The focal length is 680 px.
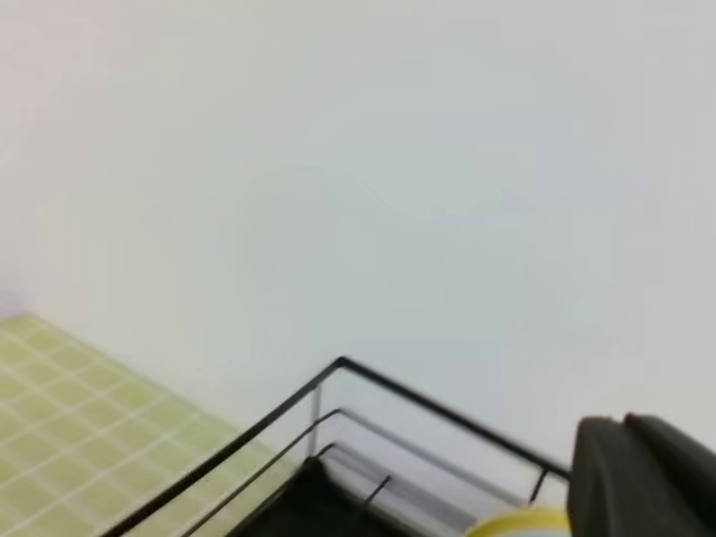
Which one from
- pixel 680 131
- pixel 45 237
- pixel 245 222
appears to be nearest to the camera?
pixel 680 131

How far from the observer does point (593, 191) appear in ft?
1.45

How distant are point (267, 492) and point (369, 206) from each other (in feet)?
0.94

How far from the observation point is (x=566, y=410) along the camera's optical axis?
1.695 ft

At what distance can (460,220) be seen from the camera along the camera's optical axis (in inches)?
19.61

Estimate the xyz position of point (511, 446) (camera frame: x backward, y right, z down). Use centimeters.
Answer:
(-55.4, 13.4, 12.9)

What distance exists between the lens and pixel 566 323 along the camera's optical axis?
48.8 centimetres

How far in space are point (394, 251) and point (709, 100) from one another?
23.9cm

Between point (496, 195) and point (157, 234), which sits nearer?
point (496, 195)

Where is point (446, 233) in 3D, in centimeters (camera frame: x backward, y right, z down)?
(-50.8, 7.5, -4.1)

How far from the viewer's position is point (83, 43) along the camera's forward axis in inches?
24.07

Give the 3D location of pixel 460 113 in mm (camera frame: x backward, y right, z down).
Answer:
(-465, 78, -119)

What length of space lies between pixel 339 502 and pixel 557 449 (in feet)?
0.69

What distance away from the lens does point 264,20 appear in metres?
0.51

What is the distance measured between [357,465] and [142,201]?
328 millimetres

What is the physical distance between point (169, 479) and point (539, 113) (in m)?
0.45

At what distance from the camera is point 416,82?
0.47m

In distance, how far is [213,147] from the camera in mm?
589

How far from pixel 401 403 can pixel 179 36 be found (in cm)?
36.0

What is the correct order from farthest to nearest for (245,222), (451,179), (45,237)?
(45,237), (245,222), (451,179)

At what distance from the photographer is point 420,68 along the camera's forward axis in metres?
0.47

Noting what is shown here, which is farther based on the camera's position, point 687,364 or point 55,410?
point 55,410

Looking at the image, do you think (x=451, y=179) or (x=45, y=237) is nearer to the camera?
(x=451, y=179)
